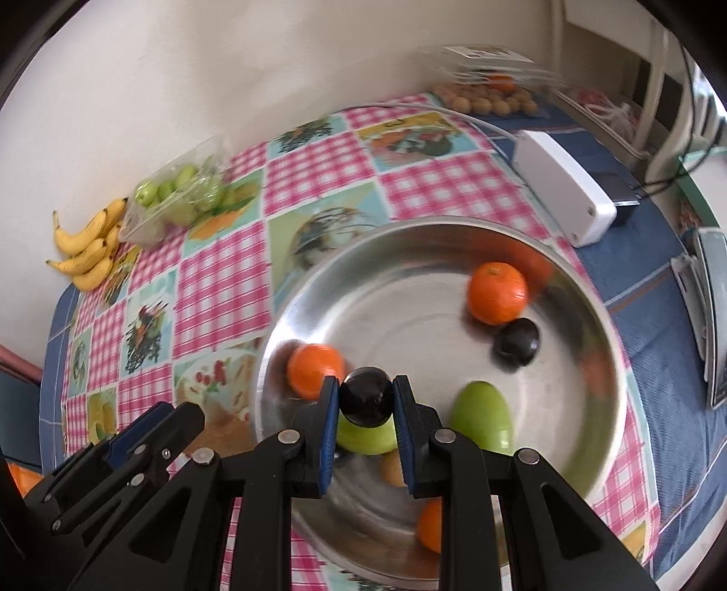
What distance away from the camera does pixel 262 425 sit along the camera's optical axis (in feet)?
0.515

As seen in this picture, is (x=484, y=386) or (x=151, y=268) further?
(x=151, y=268)

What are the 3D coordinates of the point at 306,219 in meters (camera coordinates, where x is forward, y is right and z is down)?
(0.258, -0.054, -0.091)

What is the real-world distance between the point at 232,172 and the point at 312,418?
1.299 ft

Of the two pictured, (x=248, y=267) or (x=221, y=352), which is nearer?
(x=221, y=352)

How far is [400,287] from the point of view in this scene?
0.203 metres

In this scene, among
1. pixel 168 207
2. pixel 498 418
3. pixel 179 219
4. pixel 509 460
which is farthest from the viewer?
pixel 179 219

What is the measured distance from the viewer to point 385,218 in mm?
236

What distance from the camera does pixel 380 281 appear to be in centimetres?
20.4

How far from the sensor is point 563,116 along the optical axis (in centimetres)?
25.9

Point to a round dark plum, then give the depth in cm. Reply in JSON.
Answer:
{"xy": [366, 396], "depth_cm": 11.3}

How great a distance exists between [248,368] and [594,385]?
255mm

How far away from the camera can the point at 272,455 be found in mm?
70

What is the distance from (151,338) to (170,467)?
15.1 cm

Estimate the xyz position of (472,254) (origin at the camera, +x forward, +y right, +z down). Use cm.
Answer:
(18.7, 8.0, -4.2)

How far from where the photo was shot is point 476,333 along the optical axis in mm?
180

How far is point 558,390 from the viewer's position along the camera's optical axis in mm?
147

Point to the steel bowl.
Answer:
[605, 363]

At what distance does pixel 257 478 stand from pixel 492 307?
0.494 feet
